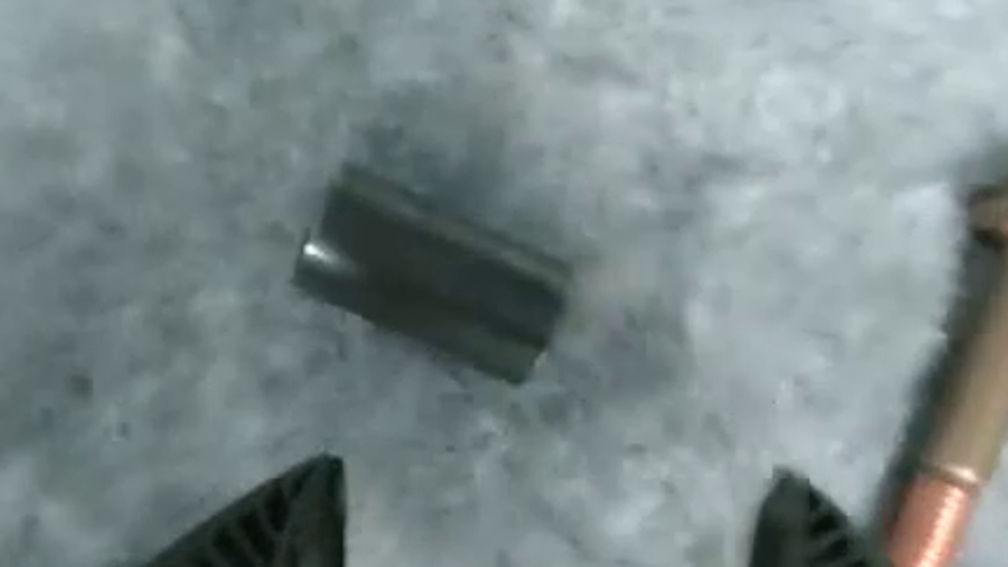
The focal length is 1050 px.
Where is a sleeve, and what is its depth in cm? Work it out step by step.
Location: (428, 276)
Edges: (316, 221), (553, 330)
Apparent span = √((553 − 316)² + (330 − 221)²) = 261 px
Physical span ≈ 3.5 cm
Depth = focal length × physical span ÷ apparent span = 1050 × 3.5 ÷ 261 = 14.1 cm
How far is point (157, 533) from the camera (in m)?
0.14
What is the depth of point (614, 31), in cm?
16.4
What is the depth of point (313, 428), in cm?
14.6
